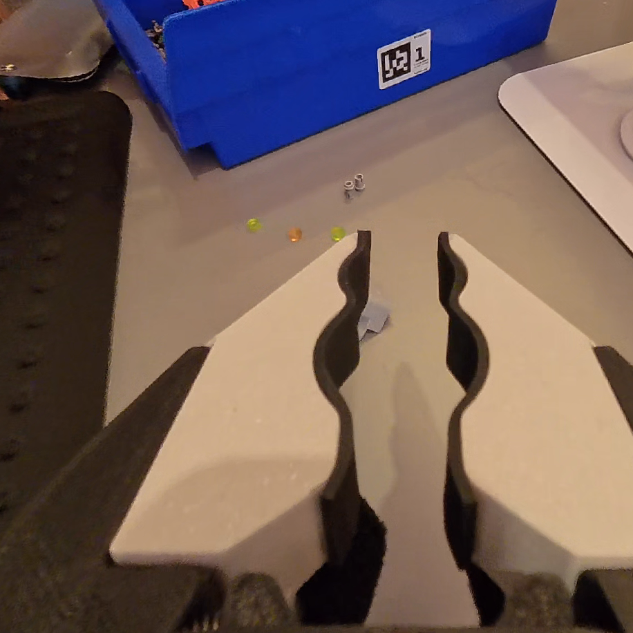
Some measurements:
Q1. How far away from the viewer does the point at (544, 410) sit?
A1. 7.8 centimetres

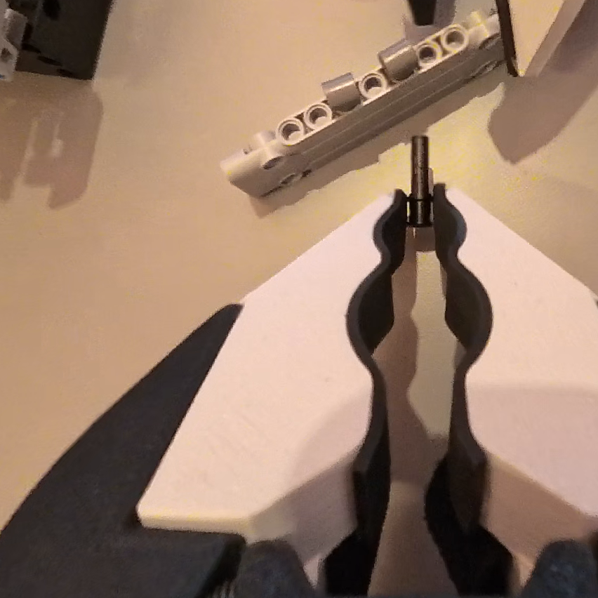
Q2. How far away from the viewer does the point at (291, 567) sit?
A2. 6.2 centimetres

